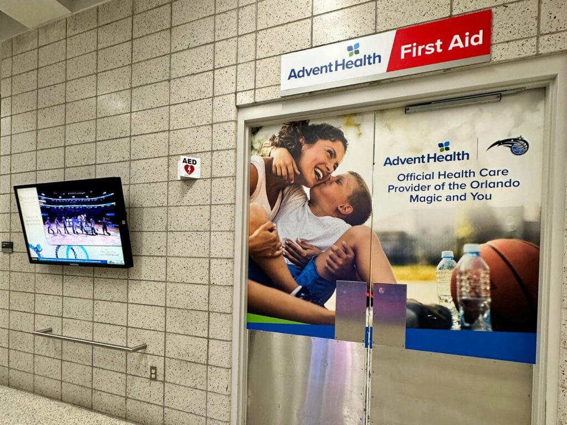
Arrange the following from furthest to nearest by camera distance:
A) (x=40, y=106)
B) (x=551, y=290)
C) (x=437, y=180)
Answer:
1. (x=40, y=106)
2. (x=437, y=180)
3. (x=551, y=290)

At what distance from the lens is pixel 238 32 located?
2557mm

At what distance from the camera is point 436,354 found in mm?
2053

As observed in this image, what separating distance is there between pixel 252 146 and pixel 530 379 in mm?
2063

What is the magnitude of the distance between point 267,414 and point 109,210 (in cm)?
181

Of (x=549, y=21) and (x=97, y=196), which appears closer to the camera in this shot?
(x=549, y=21)

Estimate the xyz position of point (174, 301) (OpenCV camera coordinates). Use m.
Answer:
(-0.78, 0.64, 2.72)

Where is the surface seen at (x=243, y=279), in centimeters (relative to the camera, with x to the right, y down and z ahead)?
(-27, 45, 254)

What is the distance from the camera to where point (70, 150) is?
3.25 meters

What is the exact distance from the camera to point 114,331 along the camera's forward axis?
2.96 m

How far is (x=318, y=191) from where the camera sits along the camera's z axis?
7.95 feet

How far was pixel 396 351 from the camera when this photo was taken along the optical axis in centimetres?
215

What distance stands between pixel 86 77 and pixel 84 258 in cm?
150

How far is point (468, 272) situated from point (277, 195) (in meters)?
1.23

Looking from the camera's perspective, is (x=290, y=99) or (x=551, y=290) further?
(x=290, y=99)

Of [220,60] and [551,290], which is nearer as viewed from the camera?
[551,290]

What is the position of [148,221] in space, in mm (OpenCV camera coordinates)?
(-1005, 64, 2855)

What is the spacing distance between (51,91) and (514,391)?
4015 millimetres

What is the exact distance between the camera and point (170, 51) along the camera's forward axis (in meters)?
2.80

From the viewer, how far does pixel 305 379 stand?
2381 mm

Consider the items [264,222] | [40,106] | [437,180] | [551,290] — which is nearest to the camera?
[551,290]

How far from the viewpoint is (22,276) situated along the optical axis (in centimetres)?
348

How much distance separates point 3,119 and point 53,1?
1268 millimetres
